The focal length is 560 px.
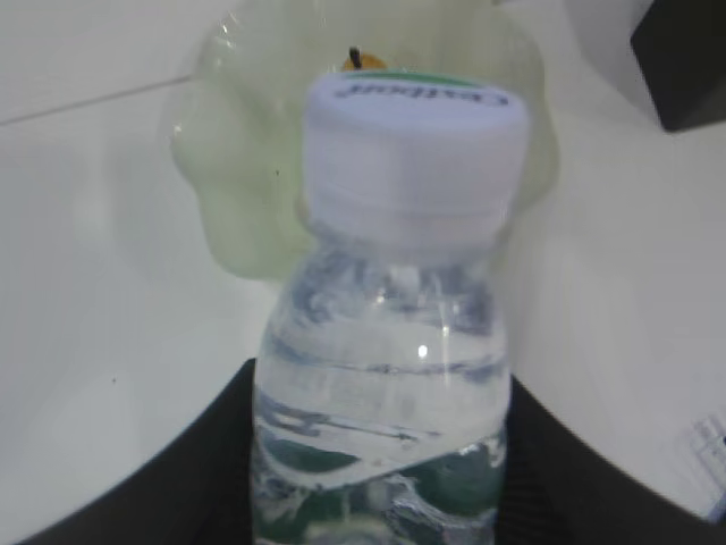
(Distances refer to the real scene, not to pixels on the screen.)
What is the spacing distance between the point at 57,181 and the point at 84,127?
0.138 ft

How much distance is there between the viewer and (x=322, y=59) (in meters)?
0.370

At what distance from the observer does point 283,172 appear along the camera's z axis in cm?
37.0

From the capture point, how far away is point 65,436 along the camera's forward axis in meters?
0.336

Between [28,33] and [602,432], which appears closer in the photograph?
[602,432]

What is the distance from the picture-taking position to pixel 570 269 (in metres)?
0.349

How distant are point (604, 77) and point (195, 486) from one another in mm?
391

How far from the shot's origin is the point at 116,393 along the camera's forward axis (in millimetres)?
342

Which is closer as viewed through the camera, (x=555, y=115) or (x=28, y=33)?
(x=555, y=115)

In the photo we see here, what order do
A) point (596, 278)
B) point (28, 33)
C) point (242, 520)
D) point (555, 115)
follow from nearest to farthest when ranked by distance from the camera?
point (242, 520)
point (596, 278)
point (555, 115)
point (28, 33)

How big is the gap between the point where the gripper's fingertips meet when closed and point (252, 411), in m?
0.033

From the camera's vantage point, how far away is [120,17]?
416 mm

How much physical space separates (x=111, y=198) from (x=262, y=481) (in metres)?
0.329

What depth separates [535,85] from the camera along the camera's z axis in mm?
332

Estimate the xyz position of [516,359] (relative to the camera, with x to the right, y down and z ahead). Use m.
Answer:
(0.091, 0.063, 0.335)

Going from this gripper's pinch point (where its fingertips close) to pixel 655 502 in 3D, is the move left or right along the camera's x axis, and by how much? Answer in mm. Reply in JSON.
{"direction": "right", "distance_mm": 35}

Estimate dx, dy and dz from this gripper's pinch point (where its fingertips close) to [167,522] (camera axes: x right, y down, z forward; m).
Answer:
(-0.025, -0.001, -0.056)

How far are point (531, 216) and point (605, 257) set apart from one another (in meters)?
0.051

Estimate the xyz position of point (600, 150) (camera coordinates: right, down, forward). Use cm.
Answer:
(15.6, -6.8, 36.9)

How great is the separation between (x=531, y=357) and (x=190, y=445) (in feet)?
0.928

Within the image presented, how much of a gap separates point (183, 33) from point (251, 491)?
0.391 m

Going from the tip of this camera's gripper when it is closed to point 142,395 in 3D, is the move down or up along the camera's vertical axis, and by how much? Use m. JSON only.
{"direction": "down", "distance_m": 0.055}

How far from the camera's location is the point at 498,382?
108 mm

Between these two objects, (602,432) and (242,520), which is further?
(602,432)

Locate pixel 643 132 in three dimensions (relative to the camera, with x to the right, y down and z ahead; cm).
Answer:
(18.4, -8.0, 37.1)

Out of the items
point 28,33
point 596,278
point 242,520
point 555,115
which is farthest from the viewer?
point 28,33

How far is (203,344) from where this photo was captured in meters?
0.348
